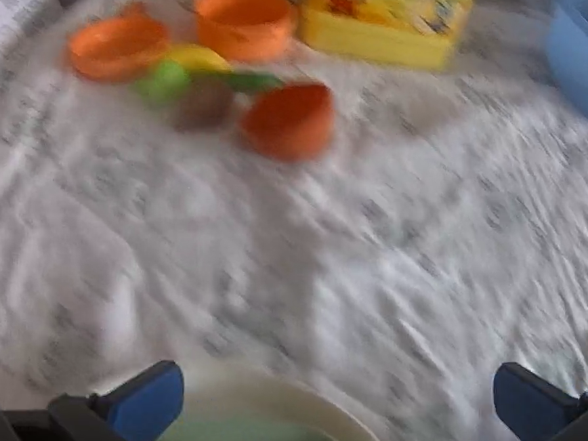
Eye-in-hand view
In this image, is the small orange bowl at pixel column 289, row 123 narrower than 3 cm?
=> no
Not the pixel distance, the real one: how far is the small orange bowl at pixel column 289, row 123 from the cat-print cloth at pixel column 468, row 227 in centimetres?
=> approximately 14.1 cm
